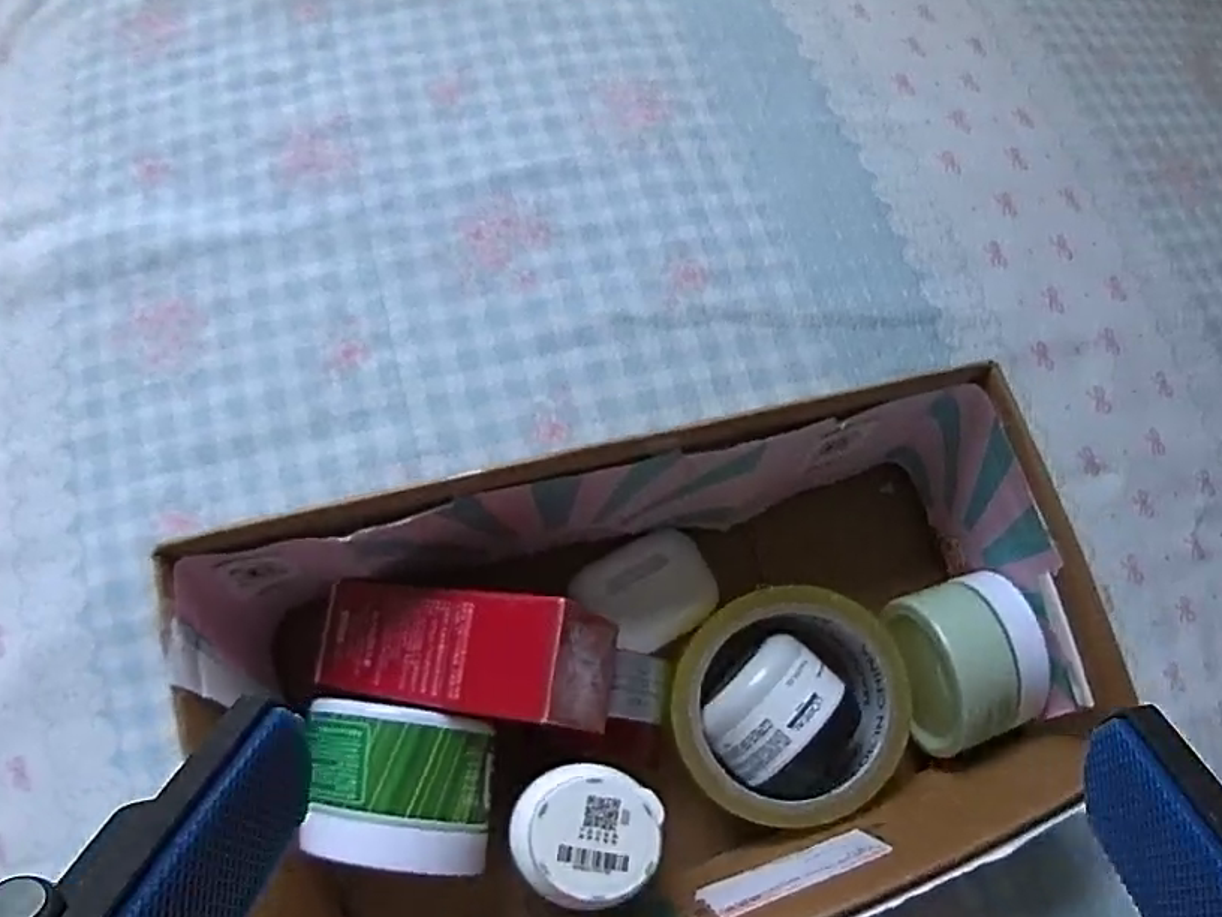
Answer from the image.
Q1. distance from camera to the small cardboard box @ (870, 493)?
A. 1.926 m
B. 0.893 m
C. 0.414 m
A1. C

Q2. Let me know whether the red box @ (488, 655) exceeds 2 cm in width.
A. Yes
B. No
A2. A

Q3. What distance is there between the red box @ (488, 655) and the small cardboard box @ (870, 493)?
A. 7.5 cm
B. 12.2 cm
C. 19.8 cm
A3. C

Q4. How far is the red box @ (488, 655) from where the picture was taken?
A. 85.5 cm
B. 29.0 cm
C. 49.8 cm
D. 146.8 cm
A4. B

